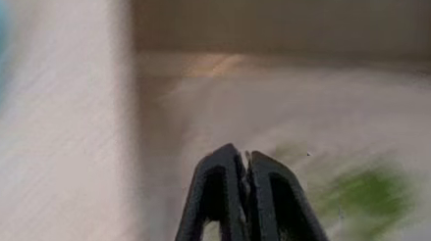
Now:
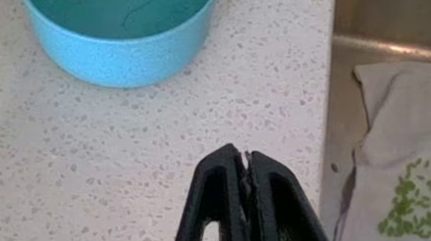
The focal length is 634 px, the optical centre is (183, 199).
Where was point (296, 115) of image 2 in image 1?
[105, 147]
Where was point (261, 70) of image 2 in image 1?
[66, 110]
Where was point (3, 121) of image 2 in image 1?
out of view
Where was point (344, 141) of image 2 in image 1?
[162, 162]
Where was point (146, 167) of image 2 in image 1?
out of view
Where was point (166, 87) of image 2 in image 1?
out of view
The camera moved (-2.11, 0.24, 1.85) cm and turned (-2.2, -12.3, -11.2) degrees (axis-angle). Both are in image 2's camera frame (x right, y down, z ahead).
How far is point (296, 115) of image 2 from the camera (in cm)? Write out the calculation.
Match in image 1: (105, 147)
Lens distortion: small
With the camera's turn undone = (105, 147) rotated by (2.2, 12.3, 11.2) degrees = (255, 122)
Shift in x = 255 − 296 = -41 px
Pixels from centre = 255 − 183 = 72 px
Depth = (focal length × move right − pixels from centre × move ahead) / shift = (634 × (-2.11) − 72 × 1.85) / (-41) = (-1337.74 − 133.2) / (-41) = -1470.94 / (-41) = 35.9 cm
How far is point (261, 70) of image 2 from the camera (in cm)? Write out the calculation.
Match in image 1: (66, 110)
Lens distortion: small
With the camera's turn undone = (66, 110) rotated by (2.2, 12.3, 11.2) degrees = (224, 79)
Shift in x = 224 − 261 = -37 px
Pixels from centre = 224 − 183 = 41 px
Depth = (focal length × move right − pixels from centre × move ahead) / shift = (634 × (-2.11) − 41 × 1.85) / (-37) = (-1337.74 − 75.85) / (-37) = -1413.59 / (-37) = 38.2 cm
